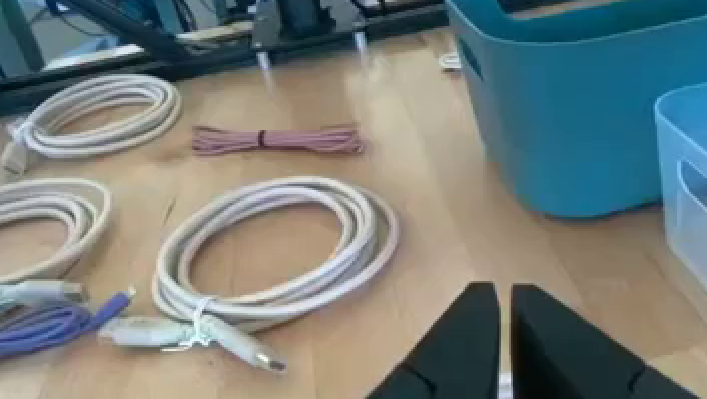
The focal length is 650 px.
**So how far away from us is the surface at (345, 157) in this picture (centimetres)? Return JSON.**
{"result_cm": 51.2}

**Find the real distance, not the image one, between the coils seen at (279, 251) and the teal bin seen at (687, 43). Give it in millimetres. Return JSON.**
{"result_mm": 266}

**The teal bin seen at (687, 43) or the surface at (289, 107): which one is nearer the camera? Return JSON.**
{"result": "teal bin seen at (687, 43)"}

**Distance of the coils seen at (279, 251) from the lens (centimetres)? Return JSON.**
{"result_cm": 41.9}

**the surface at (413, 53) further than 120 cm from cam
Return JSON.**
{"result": false}

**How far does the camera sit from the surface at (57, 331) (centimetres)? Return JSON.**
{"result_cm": 38.3}

